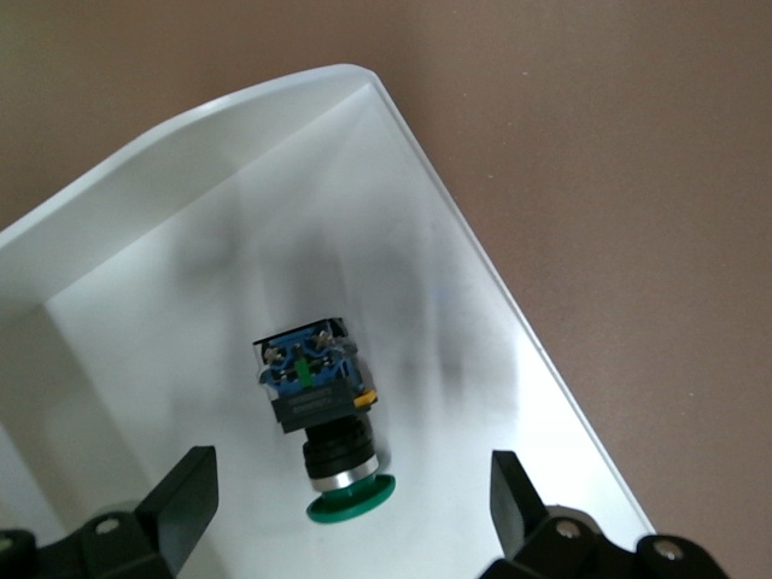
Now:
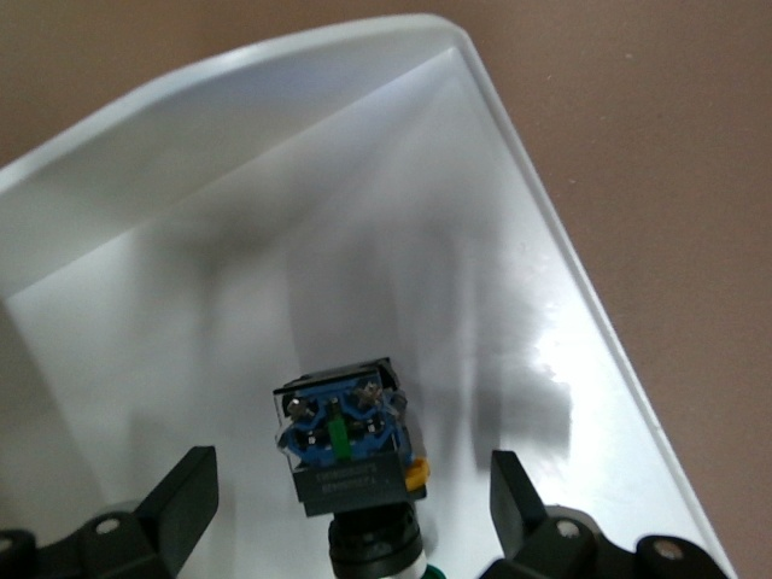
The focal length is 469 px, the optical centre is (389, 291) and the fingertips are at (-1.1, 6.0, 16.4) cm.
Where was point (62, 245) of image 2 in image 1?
[87, 254]
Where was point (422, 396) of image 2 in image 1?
[369, 345]
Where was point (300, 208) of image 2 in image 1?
[264, 213]
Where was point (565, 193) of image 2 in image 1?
[486, 186]
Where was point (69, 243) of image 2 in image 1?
[92, 252]
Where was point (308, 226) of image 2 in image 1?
[271, 226]
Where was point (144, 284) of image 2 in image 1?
[150, 280]
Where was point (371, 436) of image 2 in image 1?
[326, 368]
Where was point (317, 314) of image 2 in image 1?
[285, 290]
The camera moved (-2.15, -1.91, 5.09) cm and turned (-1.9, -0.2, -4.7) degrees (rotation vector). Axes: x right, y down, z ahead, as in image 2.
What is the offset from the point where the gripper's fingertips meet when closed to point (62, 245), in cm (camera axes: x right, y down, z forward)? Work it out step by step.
In image 1: (87, 254)
Lens distortion: small
Corrected for the turn = (87, 254) rotated by (1.9, 0.2, 4.7) degrees = (93, 214)
Shift in x = 93 - 62 = 31 px
Pixels from centre = 93 - 389 = -296 px
Depth = (focal length × move right - pixels from centre × move ahead) / shift = (469 × (-2.15) - (-296) × 5.09) / 31 = (-1008.35 - (-1506.64)) / 31 = 498.29 / 31 = 16.1 cm
Right of the camera ≈ -11.4 cm
Down from the camera ≈ -1.6 cm
Offset = (right, down, depth) - fingertips = (-11.4, -1.6, 16.1) - (-1.1, 6.0, 16.4) = (-10.3, -7.6, -0.3) cm
Would the fingertips close on that exact spot? no
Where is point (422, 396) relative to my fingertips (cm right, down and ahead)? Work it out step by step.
In image 1: (369, 345)
Lens distortion: small
Corrected for the turn = (369, 345) rotated by (1.9, 0.2, 4.7) degrees = (367, 328)
Shift in y = 328 - 396 = -68 px
Pixels from centre = 328 - 291 = 37 px
Depth = (focal length × move down - pixels from centre × move ahead) / shift = (469 × (-1.91) - 37 × 5.09) / (-68) = (-895.79 - 188.33) / (-68) = -1084.12 / (-68) = 15.9 cm
Right of the camera = (x - centre x) × depth / focal length = (422 - 389) × 15.9 / 469 = 1.1 cm
Down from the camera = (y - centre y) × depth / focal length = (396 - 291) × 15.9 / 469 = 3.6 cm
Offset = (right, down, depth) - fingertips = (1.1, 3.6, 15.9) - (-1.1, 6.0, 16.4) = (2.2, -2.4, -0.5) cm
Would the fingertips close on that exact spot? no
